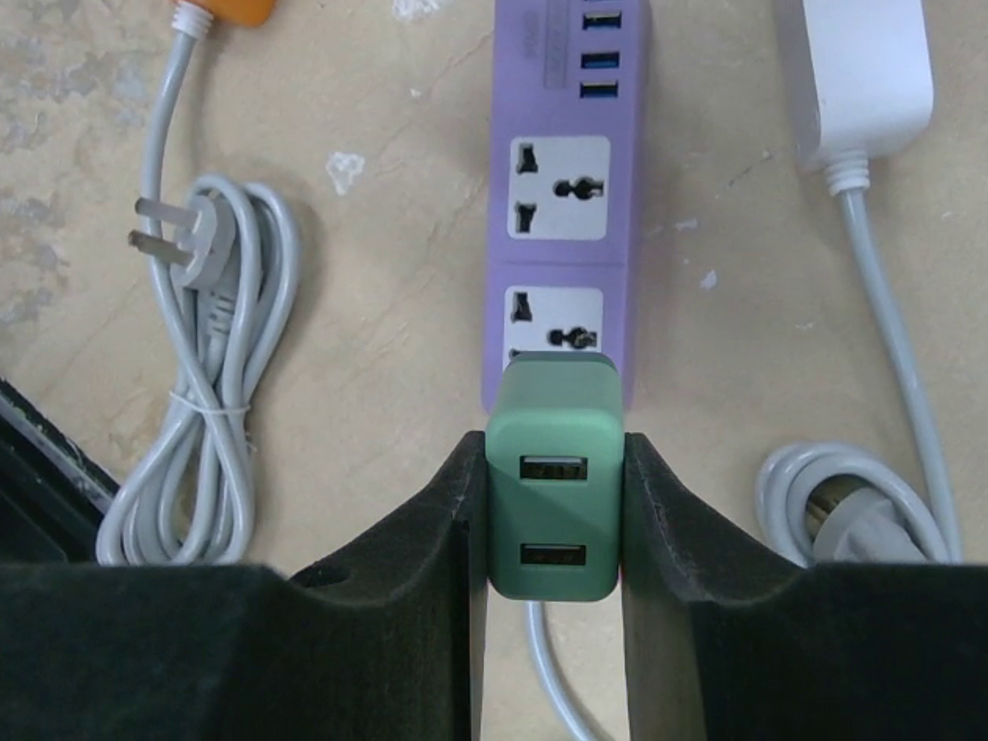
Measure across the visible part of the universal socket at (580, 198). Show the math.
Physical span ≈ 4.9 cm
Endpoints: (491, 195), (638, 200)
Span in the image = √((638 − 491)² + (200 − 195)²) = 147 px
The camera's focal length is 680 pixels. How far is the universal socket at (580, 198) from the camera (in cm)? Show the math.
Distance = focal length × physical span / span in the image = 680 × 4.9 / 147 = 22.7 cm
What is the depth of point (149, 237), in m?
0.24
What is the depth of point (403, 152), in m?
0.27
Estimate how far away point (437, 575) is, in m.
0.08
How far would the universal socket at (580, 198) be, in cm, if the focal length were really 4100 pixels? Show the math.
Distance = focal length × physical span / span in the image = 4100 × 4.9 / 147 = 136.7 cm
